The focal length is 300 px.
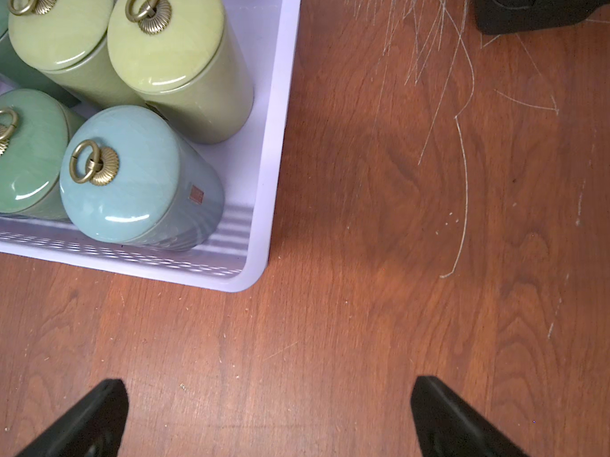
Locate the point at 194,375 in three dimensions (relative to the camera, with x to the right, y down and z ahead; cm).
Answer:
(-8.8, 10.8, 22.9)

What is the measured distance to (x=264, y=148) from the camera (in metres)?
0.162

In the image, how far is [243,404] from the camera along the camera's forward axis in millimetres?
224

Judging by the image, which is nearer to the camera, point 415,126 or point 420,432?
point 420,432

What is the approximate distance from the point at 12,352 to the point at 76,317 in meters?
0.071

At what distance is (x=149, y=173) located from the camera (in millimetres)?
159

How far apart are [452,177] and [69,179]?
25.2 cm

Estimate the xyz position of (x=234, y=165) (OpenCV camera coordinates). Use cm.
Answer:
(-6.0, -4.9, 24.6)

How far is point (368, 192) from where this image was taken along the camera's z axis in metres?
0.235

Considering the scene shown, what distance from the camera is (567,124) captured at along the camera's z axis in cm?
23.0

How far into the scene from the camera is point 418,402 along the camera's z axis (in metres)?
0.099

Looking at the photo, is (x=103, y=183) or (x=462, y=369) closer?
(x=103, y=183)

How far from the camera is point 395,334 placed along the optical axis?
0.727 feet

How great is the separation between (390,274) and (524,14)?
7.30 inches

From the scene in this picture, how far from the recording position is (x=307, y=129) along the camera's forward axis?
9.63 inches

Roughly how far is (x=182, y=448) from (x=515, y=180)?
1.003ft

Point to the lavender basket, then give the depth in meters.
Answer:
[264,157], 0.161 meters

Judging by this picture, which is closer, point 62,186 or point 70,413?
point 70,413
